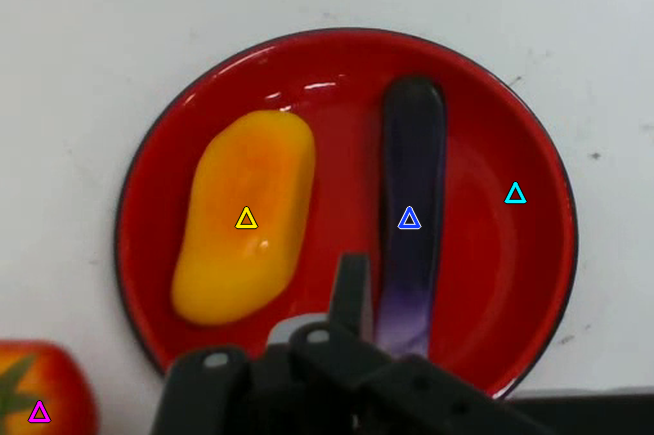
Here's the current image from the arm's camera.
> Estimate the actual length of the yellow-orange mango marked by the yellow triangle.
About 118 mm.
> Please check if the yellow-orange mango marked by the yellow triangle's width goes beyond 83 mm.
No
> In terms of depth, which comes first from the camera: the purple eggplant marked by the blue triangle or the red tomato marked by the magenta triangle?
The red tomato is nearer.
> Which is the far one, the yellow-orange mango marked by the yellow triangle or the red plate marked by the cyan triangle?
The red plate, by depth.
